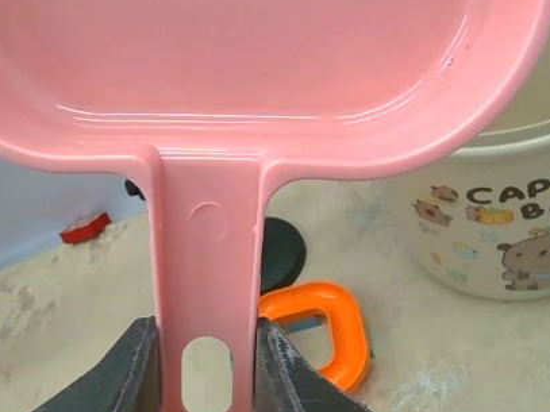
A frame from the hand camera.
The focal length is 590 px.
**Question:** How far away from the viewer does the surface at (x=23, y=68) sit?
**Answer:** approximately 5.7 inches

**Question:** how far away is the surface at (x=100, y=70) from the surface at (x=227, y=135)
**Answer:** approximately 1.5 inches

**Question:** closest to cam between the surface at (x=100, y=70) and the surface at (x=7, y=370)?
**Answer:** the surface at (x=100, y=70)

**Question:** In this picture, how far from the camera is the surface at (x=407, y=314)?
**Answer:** approximately 23.1 inches

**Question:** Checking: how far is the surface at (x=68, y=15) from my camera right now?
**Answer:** approximately 5.7 inches

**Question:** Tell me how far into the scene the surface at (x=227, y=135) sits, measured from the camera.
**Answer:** approximately 5.6 inches

